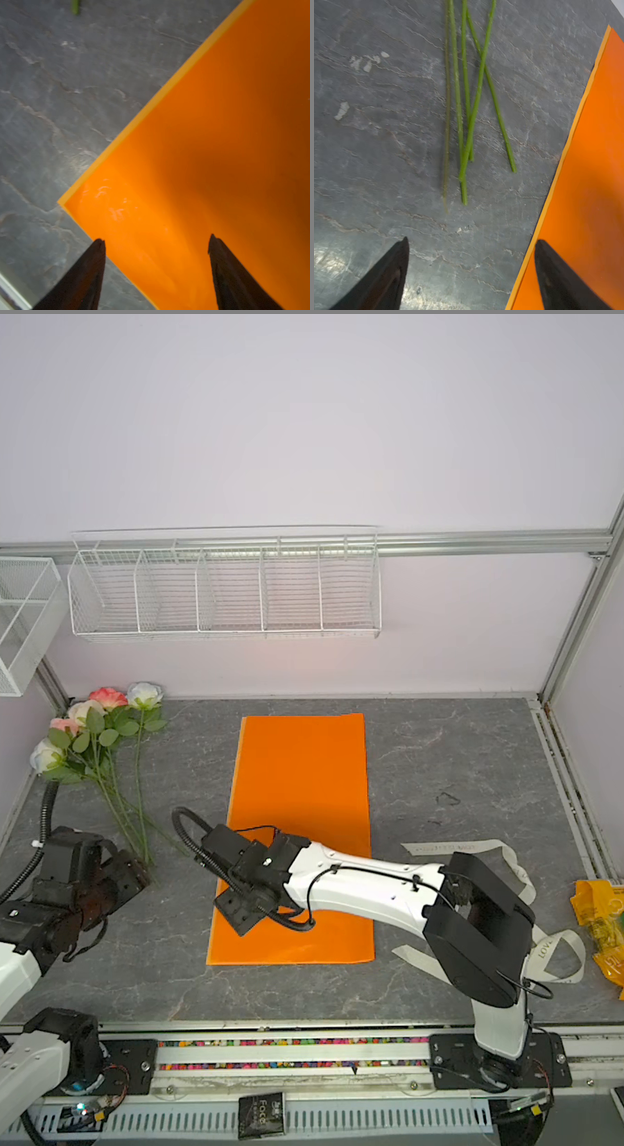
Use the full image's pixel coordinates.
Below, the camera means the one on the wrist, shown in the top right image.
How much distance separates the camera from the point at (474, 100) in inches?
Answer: 8.0
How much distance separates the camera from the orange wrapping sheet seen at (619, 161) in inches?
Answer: 12.4
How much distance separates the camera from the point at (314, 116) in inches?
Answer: 6.0
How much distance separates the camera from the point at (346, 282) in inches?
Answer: 5.9
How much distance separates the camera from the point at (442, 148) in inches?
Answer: 7.7
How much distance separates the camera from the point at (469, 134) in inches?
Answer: 7.6
